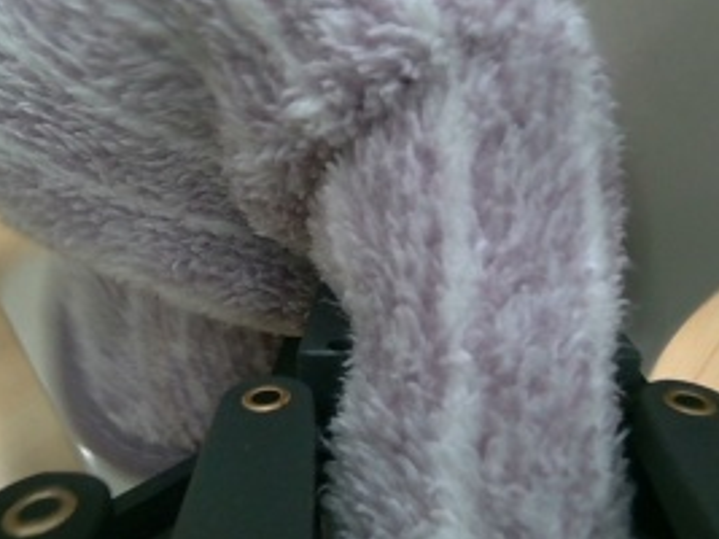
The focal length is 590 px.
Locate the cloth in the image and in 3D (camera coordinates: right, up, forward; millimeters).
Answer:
(461, 222), at (12, 6, 70)

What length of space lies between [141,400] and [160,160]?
4.0 centimetres

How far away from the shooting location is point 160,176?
94 mm

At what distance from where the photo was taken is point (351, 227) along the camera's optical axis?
0.076m

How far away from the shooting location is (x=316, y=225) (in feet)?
0.271

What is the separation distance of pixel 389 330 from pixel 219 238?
1.59 inches

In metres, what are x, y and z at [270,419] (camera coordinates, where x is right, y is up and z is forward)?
(-0.010, -0.018, 0.070)

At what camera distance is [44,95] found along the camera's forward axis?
88 millimetres

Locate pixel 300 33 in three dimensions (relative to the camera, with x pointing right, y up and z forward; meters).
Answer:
(-0.007, 0.030, 0.075)

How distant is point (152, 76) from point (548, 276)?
0.062 metres

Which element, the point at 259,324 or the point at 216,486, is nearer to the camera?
the point at 216,486

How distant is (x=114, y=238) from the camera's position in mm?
98

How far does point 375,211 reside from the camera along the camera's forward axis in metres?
0.074

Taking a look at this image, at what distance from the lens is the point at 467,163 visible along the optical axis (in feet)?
0.235

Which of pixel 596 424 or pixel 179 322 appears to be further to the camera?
pixel 179 322

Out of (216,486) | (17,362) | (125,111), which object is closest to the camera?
(216,486)

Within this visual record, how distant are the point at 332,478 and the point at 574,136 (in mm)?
52

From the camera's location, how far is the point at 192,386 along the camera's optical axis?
10.2 cm
